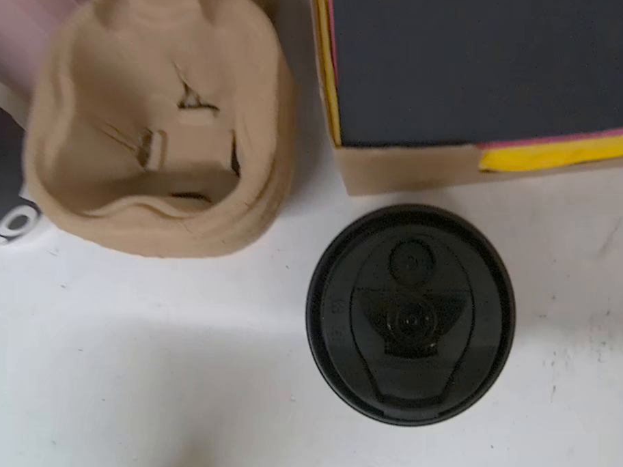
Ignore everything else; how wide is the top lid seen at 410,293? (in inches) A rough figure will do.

3

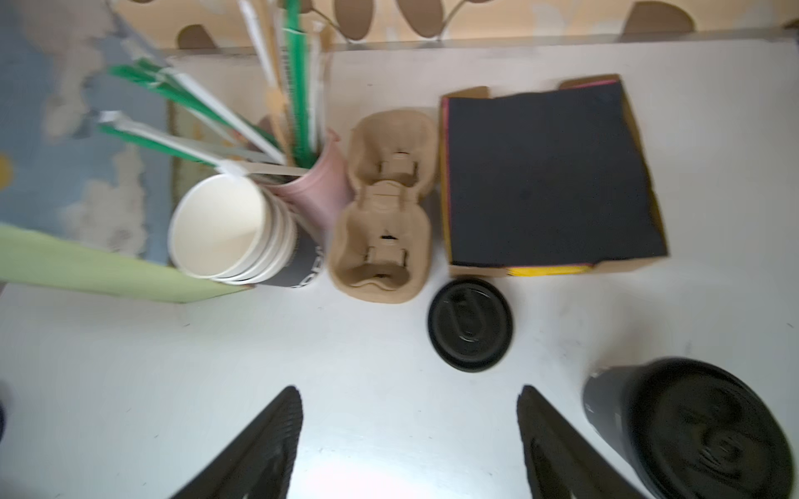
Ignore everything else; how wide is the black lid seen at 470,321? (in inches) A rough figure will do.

3

